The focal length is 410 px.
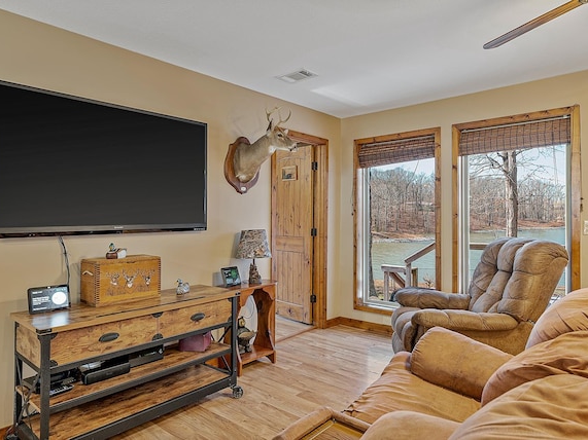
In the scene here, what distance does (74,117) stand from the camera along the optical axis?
2657mm

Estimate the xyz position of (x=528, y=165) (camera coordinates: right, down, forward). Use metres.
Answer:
(2.20, -0.52, 3.76)

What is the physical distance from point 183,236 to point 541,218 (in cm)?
319

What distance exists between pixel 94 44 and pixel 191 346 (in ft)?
7.34

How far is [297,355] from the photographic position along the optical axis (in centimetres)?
392

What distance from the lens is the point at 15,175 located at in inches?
95.1

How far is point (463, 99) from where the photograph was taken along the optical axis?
4058 millimetres

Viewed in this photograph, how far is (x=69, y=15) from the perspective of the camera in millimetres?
2517

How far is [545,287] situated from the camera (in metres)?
2.75

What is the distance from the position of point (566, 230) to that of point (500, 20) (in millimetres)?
2014

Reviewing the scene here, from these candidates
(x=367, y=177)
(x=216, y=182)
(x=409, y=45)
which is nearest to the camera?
(x=409, y=45)

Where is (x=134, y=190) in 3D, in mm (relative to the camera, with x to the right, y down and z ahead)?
(-1149, -211, 2946)

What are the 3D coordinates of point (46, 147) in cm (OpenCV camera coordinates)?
(-152, -45, 252)

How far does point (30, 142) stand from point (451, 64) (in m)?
3.07

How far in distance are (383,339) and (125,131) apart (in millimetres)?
3270

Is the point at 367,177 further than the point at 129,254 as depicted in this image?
Yes

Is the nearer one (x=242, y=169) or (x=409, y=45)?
(x=409, y=45)

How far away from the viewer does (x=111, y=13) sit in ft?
8.19

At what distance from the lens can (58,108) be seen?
259 centimetres

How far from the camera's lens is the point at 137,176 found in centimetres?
296

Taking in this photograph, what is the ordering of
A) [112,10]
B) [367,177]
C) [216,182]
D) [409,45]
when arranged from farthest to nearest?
1. [367,177]
2. [216,182]
3. [409,45]
4. [112,10]

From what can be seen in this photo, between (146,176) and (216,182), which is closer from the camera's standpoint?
(146,176)

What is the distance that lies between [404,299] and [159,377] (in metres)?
2.04
